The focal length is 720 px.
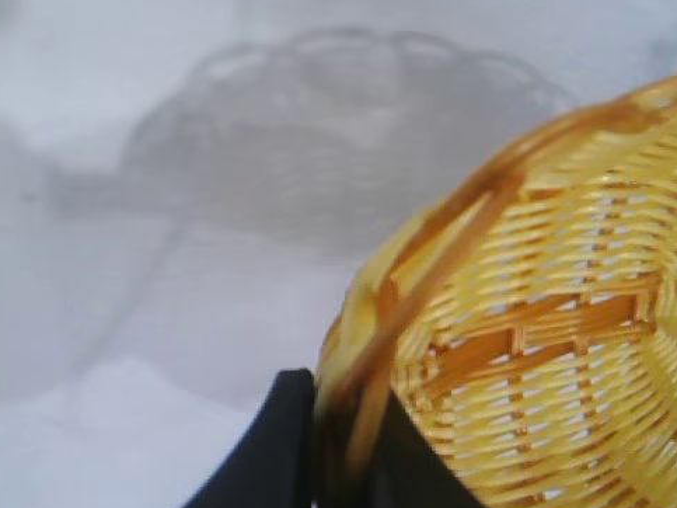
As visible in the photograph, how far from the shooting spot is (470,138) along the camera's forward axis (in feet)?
0.830

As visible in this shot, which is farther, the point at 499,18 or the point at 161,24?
the point at 499,18

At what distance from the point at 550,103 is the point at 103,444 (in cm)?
19.1

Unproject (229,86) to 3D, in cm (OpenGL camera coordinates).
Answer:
(-3.3, 5.1, -21.9)

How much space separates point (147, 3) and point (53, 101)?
0.038 m

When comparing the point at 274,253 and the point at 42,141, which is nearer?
the point at 42,141

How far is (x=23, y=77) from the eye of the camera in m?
0.195

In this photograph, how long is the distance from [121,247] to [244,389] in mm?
65

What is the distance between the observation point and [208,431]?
0.243 meters

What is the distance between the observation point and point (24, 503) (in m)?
0.222

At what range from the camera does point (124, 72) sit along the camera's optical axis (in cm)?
20.6

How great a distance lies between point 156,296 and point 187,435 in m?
0.050

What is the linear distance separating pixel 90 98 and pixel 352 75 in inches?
3.21

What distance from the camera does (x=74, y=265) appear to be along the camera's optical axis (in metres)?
0.212

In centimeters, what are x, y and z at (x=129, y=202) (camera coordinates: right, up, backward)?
(-6.2, 1.5, -21.5)

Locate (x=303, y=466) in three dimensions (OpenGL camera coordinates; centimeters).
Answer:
(-0.4, -2.7, -9.1)

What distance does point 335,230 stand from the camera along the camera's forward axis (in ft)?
0.792

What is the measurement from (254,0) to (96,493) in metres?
0.161

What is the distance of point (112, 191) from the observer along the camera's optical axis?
0.212 metres

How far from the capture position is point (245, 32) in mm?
218
